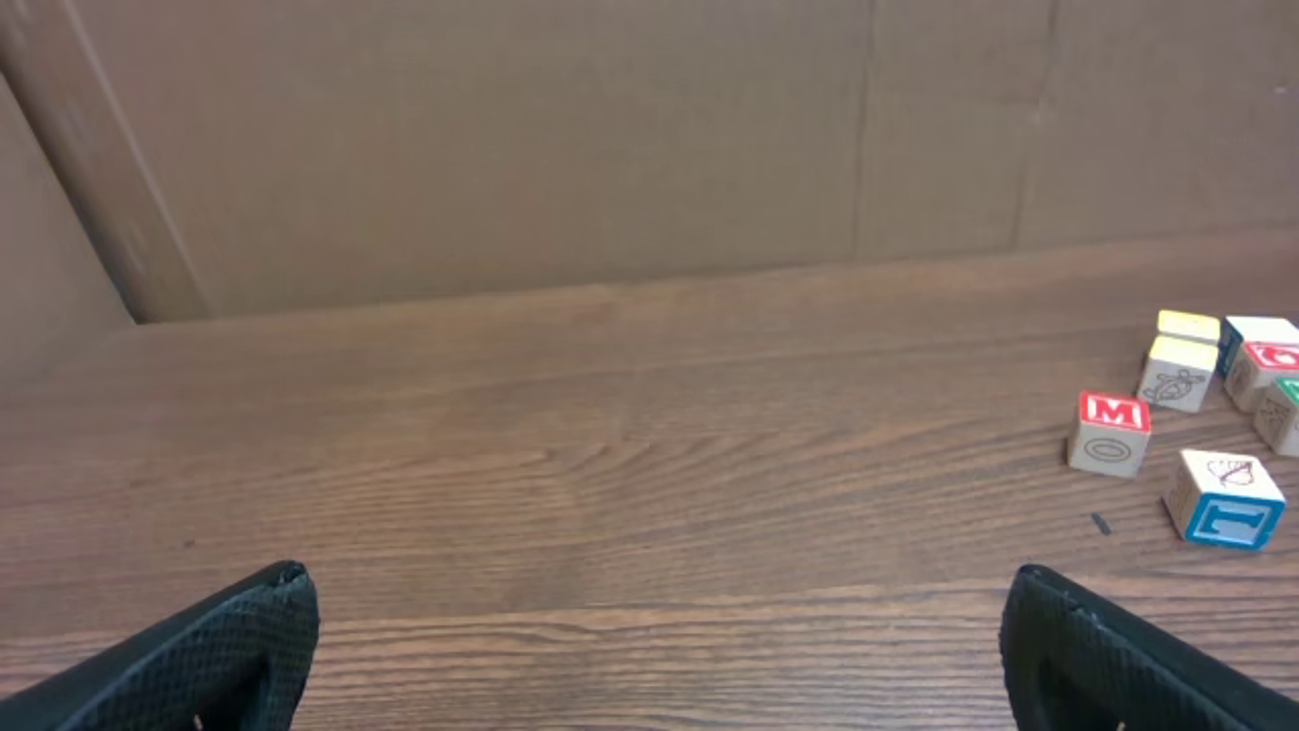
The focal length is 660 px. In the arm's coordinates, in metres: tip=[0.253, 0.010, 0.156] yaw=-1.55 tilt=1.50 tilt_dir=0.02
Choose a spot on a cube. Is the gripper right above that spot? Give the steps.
Cube: pixel (1180, 362)
Going straight down, the gripper lands: below the image
Error right in the image ≈ 0.289 m
Error up in the image ≈ 0.255 m
Image right, in the arm's axes = (cos(yaw), sin(yaw)) = (cos(-1.55), sin(-1.55)) = (0.021, -1.000)
Image up, in the arm's axes = (-sin(yaw), cos(yaw)) = (1.000, 0.021)
Move = error right · image right + error up · image up = 0.289 · (0.021, -1.000) + 0.255 · (1.000, 0.021) = (0.261, -0.284) m
Goal = tip + move = (0.253, 0.010) + (0.261, -0.284) = (0.514, -0.274) m
Distance to move = √(0.261² + (-0.284)²) = 0.386 m
Lined up (within 0.02 m)? 0.386 ≥ 0.02, so no
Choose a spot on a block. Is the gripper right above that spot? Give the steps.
Block: pixel (1224, 500)
Going straight down, the gripper lands: below the image
Error right in the image ≈ 0.240 m
Error up in the image ≈ 0.151 m
Image right, in the arm's axes = (cos(yaw), sin(yaw)) = (cos(-1.55), sin(-1.55)) = (0.021, -1.000)
Image up, in the arm's axes = (-sin(yaw), cos(yaw)) = (1.000, 0.021)
Move = error right · image right + error up · image up = 0.240 · (0.021, -1.000) + 0.151 · (1.000, 0.021) = (0.156, -0.237) m
Goal = tip + move = (0.253, 0.010) + (0.156, -0.237) = (0.409, -0.227) m
Distance to move = √(0.156² + (-0.237)²) = 0.284 m
Lined up (within 0.02 m)? 0.284 ≥ 0.02, so no
